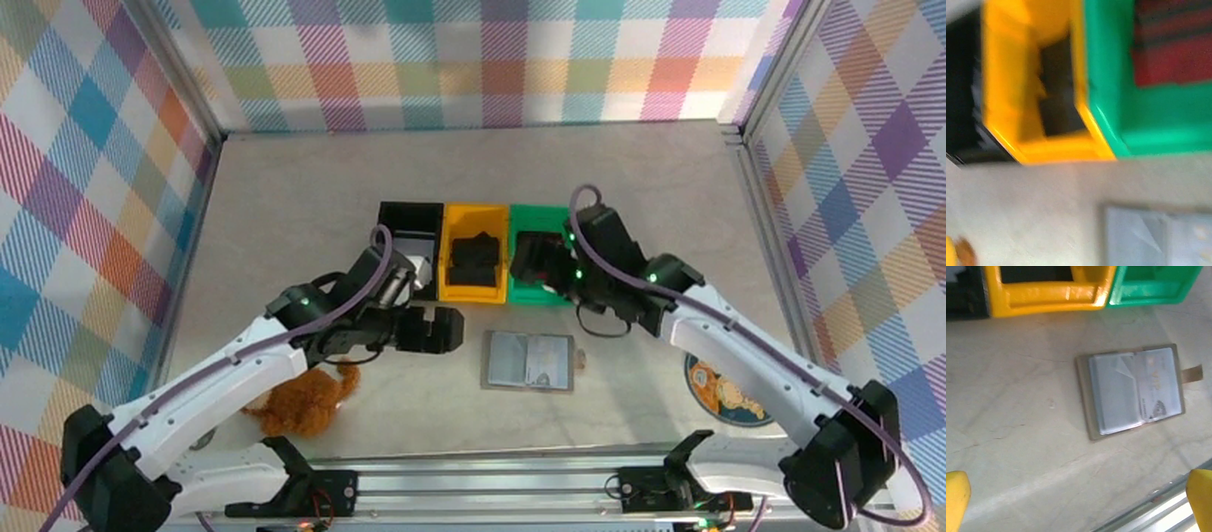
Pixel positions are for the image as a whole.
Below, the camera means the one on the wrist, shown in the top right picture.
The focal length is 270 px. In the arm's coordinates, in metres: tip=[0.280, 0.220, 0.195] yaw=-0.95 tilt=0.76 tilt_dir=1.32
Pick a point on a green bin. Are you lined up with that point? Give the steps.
Green bin: pixel (1174, 130)
Going straight down, the gripper lands at: (1188, 203)
Error right in the image ≈ 0.000 m
Error up in the image ≈ 0.060 m
Image right, in the arm's axes = (cos(yaw), sin(yaw)) = (cos(-0.95), sin(-0.95)) = (0.582, -0.813)
Image up, in the arm's axes = (-sin(yaw), cos(yaw)) = (0.813, 0.582)
Move = error right · image right + error up · image up = 0.000 · (0.582, -0.813) + 0.060 · (0.813, 0.582) = (0.049, 0.035) m
New position = tip + move = (0.280, 0.220) + (0.049, 0.035) = (0.329, 0.255) m
Distance to move = √(0.049² + 0.035²) = 0.060 m
Lined up (within 0.02 m)? 0.060 ≥ 0.02, so no
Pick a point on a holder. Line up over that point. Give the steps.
Holder: pixel (1181, 256)
Going straight down, the gripper lands at: (1188, 203)
Error right in the image ≈ -0.007 m
Error up in the image ≈ -0.046 m
Image right, in the arm's axes = (cos(yaw), sin(yaw)) = (cos(-0.95), sin(-0.95)) = (0.582, -0.813)
Image up, in the arm's axes = (-sin(yaw), cos(yaw)) = (0.813, 0.582)
Move = error right · image right + error up · image up = -0.007 · (0.582, -0.813) + (-0.046) · (0.813, 0.582) = (-0.041, -0.021) m
New position = tip + move = (0.280, 0.220) + (-0.041, -0.021) = (0.239, 0.199) m
Distance to move = √((-0.041)² + (-0.021)²) = 0.046 m
Lined up already (within 0.02 m)? 0.046 ≥ 0.02, so no
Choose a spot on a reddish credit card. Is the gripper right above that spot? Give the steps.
Reddish credit card: pixel (1186, 42)
Going straight down, the gripper lands at: (1188, 203)
Error right in the image ≈ 0.008 m
Error up in the image ≈ 0.144 m
Image right, in the arm's axes = (cos(yaw), sin(yaw)) = (cos(-0.95), sin(-0.95)) = (0.582, -0.813)
Image up, in the arm's axes = (-sin(yaw), cos(yaw)) = (0.813, 0.582)
Move = error right · image right + error up · image up = 0.008 · (0.582, -0.813) + 0.144 · (0.813, 0.582) = (0.122, 0.077) m
New position = tip + move = (0.280, 0.220) + (0.122, 0.077) = (0.402, 0.297) m
Distance to move = √(0.122² + 0.077²) = 0.144 m
Lined up (within 0.02 m)? 0.144 ≥ 0.02, so no
